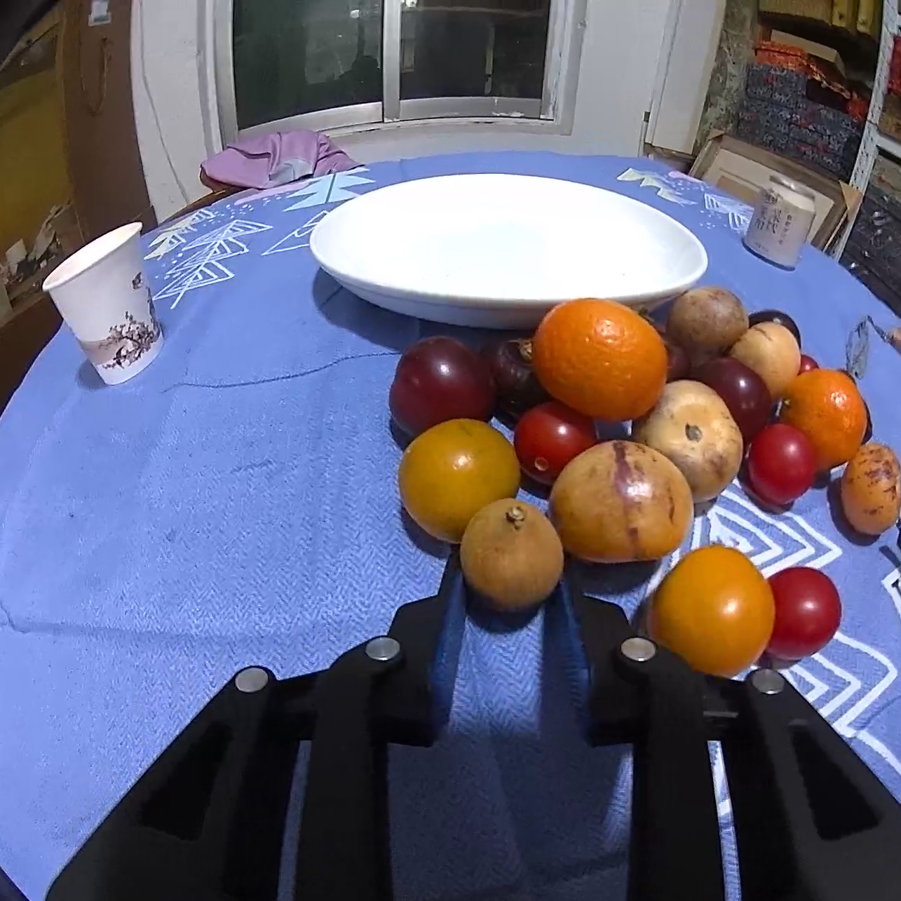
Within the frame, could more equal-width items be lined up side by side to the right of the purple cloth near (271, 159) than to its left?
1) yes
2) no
1)
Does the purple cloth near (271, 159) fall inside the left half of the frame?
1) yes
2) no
1)
